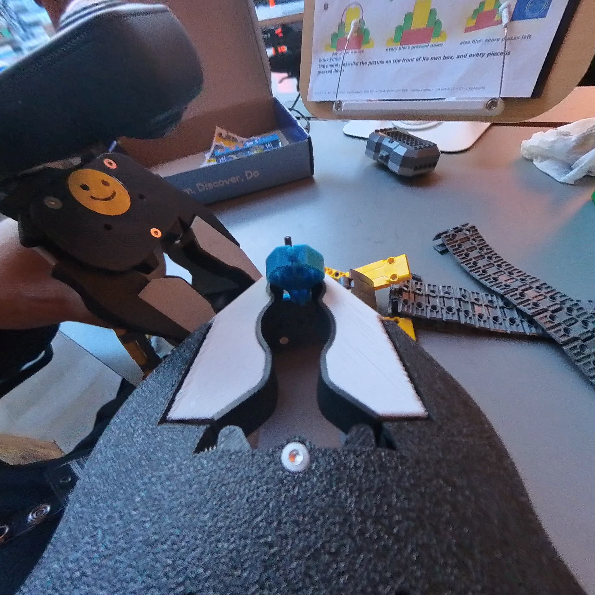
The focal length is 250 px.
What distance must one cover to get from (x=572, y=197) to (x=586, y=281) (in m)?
0.132

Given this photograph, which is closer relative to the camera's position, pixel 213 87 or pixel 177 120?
pixel 177 120

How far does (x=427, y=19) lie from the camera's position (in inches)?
11.83

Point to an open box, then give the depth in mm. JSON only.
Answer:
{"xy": [251, 174], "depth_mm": 366}

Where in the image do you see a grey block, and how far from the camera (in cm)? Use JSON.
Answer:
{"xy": [402, 154], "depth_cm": 32.0}

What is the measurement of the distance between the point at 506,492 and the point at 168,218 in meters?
0.183

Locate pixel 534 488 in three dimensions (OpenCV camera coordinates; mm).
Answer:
(138, 111, 145)

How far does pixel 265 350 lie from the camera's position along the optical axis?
8.2 cm

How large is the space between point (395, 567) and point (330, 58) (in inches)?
19.66

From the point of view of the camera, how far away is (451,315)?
0.202 m

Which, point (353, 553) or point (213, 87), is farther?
point (213, 87)

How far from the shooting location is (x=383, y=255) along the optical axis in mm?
274

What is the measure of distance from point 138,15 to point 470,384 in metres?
0.249

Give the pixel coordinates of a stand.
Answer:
[421,133]

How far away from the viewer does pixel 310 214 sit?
0.339 m

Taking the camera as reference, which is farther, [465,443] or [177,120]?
[177,120]

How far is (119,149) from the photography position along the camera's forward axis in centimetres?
47.6

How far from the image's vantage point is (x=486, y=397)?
0.177m

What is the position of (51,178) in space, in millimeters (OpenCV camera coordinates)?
(-114, -55, 116)

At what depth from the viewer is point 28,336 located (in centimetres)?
19.2
